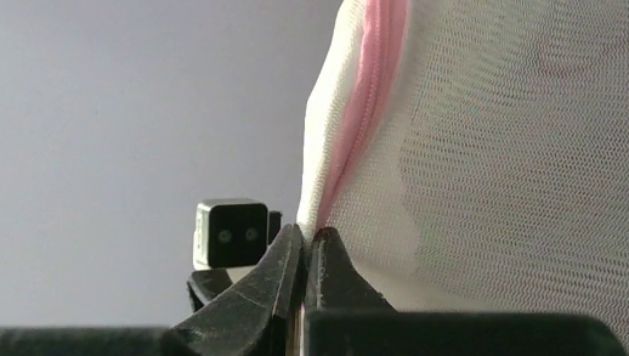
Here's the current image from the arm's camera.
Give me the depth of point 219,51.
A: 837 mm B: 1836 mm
A
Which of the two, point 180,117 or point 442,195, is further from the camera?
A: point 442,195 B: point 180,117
B
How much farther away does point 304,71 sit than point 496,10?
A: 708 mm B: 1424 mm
A
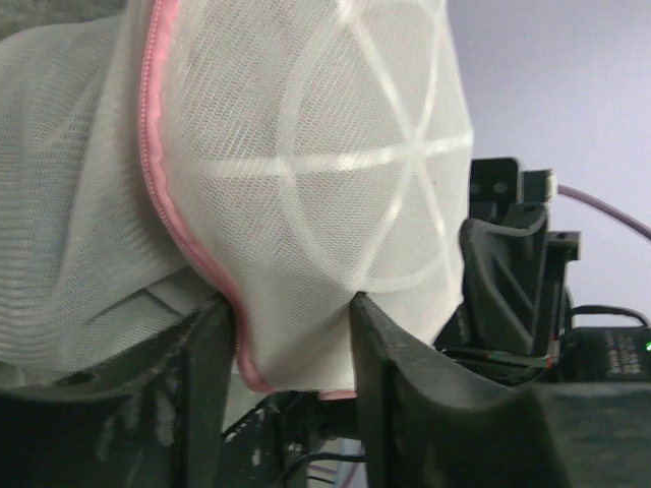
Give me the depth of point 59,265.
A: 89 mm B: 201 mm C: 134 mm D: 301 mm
C
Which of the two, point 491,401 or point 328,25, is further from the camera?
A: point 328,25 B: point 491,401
A
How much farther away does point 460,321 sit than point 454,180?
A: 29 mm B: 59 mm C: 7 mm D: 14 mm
B
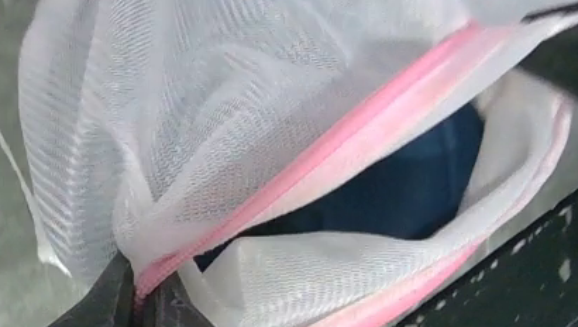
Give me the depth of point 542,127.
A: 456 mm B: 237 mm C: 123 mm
B
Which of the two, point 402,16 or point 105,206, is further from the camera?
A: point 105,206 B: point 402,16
B
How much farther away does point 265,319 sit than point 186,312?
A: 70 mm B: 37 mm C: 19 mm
A
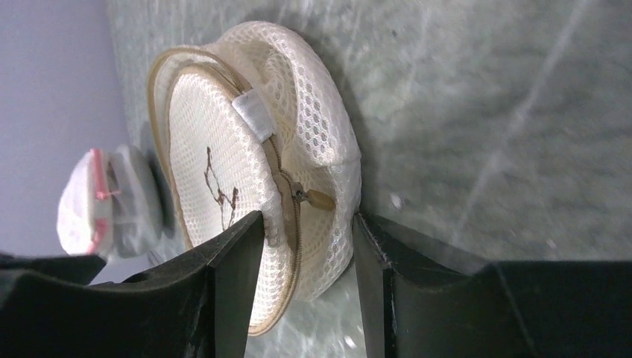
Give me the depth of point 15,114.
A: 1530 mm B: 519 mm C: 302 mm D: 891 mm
B
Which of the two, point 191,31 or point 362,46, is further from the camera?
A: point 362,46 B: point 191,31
B
